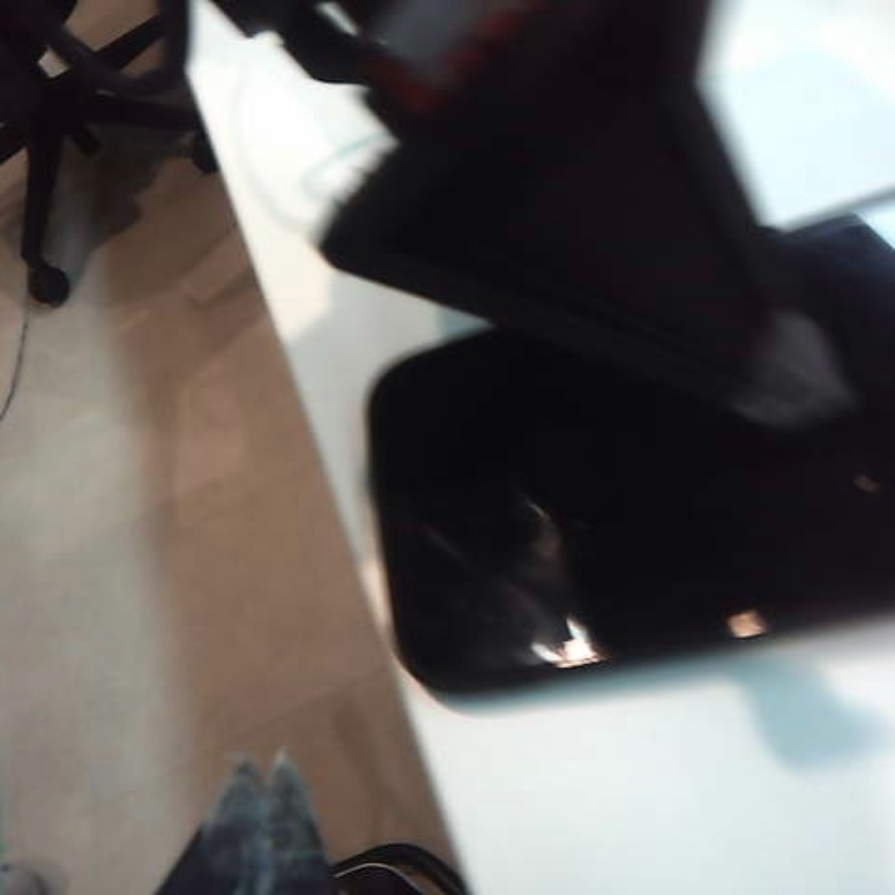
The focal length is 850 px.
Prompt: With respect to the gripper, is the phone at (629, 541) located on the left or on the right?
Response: Right

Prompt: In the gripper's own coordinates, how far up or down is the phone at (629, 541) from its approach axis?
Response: Down by 2.0 centimetres

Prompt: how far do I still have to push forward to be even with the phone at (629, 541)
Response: 7.0 centimetres

